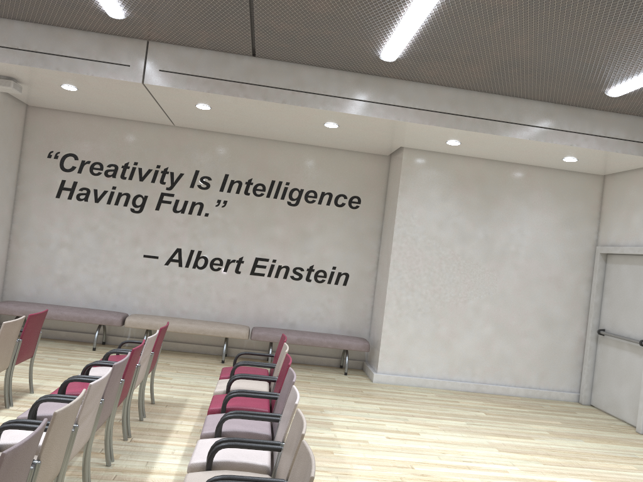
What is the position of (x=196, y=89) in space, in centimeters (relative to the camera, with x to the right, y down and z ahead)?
(-145, -177, 647)

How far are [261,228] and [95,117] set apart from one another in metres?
3.08

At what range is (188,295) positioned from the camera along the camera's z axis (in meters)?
8.79

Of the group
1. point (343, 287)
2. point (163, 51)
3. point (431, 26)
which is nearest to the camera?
point (431, 26)

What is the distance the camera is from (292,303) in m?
8.96

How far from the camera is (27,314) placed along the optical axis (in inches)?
314

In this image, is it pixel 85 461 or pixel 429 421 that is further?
pixel 429 421

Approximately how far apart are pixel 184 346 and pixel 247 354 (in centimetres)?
306

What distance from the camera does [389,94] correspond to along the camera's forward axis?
22.0ft

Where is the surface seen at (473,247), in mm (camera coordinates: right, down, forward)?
(2295, 92, 8394)

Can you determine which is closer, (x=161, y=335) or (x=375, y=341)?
(x=161, y=335)

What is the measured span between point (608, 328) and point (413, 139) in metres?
4.02

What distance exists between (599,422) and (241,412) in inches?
225

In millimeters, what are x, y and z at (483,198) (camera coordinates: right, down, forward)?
(2444, -648, 8417)

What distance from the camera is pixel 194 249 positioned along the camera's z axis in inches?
347

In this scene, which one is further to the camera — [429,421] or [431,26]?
[429,421]

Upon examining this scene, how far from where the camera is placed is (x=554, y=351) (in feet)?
28.0

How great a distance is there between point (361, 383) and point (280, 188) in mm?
3288

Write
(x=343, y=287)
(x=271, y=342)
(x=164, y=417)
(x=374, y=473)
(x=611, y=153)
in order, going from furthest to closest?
(x=343, y=287) > (x=271, y=342) > (x=611, y=153) > (x=164, y=417) > (x=374, y=473)

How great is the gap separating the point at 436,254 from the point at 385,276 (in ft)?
2.69

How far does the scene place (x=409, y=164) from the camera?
8303 mm

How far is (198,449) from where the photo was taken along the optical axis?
357cm

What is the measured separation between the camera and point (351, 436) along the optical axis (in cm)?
564
